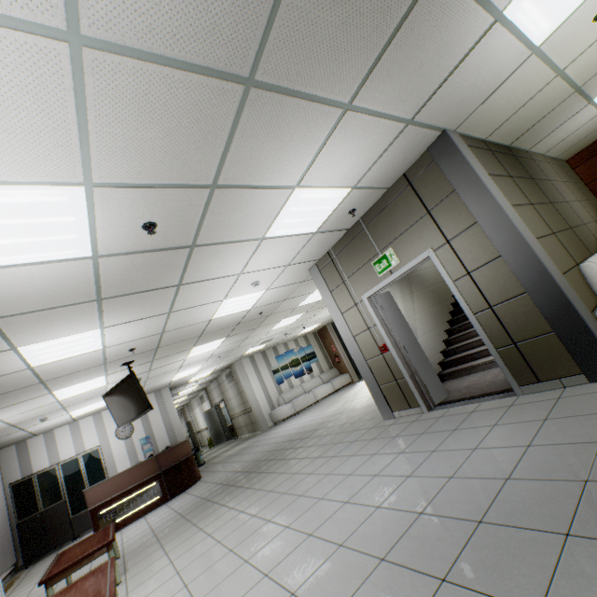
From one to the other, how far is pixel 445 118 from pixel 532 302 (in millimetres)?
2364

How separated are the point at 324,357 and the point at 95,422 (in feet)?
33.6

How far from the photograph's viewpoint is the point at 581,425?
249 cm

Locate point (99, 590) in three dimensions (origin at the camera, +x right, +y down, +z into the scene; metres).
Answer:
(-1.60, 2.34, 2.39)

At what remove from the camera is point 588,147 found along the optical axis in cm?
709

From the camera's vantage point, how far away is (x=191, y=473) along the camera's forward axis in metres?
8.41

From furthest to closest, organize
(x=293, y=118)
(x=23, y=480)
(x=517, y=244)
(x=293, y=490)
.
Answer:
(x=23, y=480)
(x=293, y=490)
(x=517, y=244)
(x=293, y=118)

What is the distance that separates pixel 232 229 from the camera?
3656mm

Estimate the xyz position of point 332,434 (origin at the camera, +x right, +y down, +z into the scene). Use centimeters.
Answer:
(73, 293, 644)

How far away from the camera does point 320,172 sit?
3.39 metres

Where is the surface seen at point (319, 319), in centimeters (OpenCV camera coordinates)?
(93, 93, 1326)

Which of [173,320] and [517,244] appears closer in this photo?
[517,244]

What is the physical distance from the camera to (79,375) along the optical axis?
606 centimetres

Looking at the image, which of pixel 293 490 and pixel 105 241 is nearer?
pixel 105 241

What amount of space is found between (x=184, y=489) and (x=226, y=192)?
8.28 m

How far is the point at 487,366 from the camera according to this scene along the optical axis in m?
5.59

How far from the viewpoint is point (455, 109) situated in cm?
344

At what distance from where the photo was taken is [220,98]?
2.09m

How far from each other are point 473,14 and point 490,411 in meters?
3.99

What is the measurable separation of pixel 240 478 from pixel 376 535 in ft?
16.4

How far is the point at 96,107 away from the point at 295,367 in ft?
45.9

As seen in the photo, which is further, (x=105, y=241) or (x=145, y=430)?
(x=145, y=430)

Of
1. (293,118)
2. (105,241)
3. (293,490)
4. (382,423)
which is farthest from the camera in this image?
(382,423)
